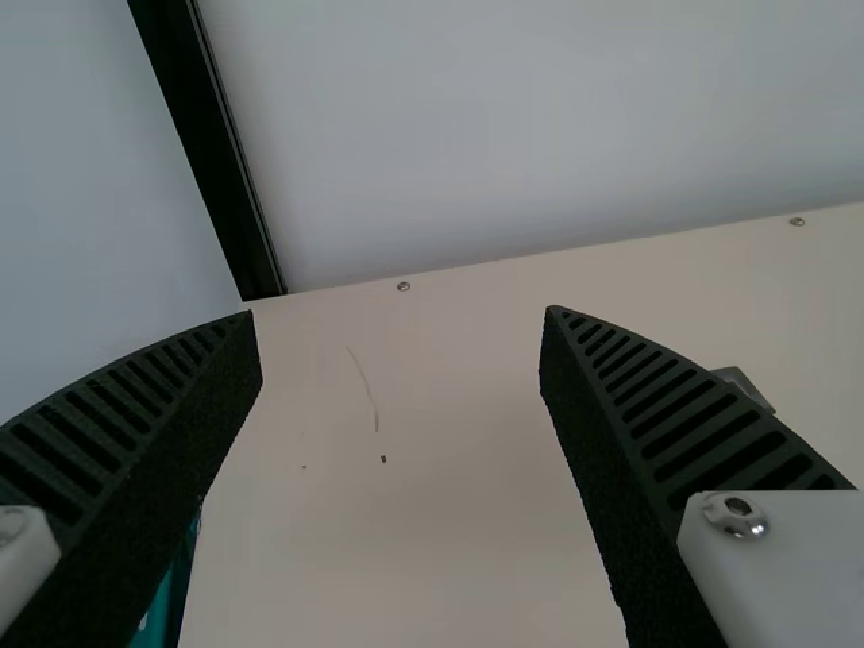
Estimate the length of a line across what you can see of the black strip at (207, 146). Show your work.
Actual span ~ 4.7 cm
Edges: (186, 154), (238, 135)
Span in pixels = sqrt((238 - 186)**2 + (154 - 135)**2) = 55 px
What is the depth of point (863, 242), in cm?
53.9
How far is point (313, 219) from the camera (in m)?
0.548
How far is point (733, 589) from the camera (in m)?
0.061
